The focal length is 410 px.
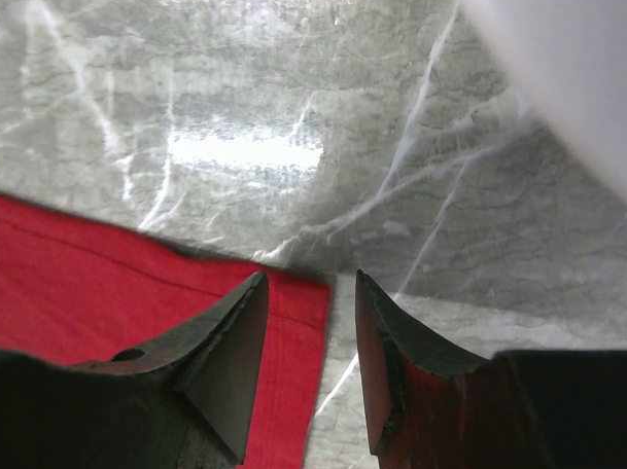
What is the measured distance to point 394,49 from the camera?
0.359 feet

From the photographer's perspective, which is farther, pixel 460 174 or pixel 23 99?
pixel 23 99

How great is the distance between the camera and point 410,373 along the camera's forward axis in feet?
0.198

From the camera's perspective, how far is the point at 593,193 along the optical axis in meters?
0.113

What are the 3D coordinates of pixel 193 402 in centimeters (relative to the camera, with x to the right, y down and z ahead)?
(-2.0, 2.9, 6.9)

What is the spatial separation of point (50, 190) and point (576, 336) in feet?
0.712

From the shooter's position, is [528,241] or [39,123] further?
[39,123]

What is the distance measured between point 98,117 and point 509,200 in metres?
0.145

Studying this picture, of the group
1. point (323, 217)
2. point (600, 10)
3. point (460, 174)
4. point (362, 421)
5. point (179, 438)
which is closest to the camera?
point (179, 438)

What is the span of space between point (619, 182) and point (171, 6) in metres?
0.139

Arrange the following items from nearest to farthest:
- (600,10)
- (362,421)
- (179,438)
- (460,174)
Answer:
(179,438) < (600,10) < (460,174) < (362,421)

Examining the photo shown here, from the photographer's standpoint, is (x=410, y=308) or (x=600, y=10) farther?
(x=410, y=308)

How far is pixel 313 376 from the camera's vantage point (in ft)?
0.619

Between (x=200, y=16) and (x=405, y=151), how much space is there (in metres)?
0.073

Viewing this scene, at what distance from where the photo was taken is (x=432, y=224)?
0.436 feet

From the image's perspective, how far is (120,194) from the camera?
166 millimetres

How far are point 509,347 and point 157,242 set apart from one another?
148 millimetres

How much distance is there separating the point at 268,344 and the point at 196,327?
95mm

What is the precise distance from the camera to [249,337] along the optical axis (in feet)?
0.383

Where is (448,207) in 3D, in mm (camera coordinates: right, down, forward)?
(43, -9, 128)

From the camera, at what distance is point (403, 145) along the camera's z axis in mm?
122

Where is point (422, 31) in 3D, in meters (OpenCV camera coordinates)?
(0.029, -0.054, 0.105)

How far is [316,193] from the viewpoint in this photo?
140mm
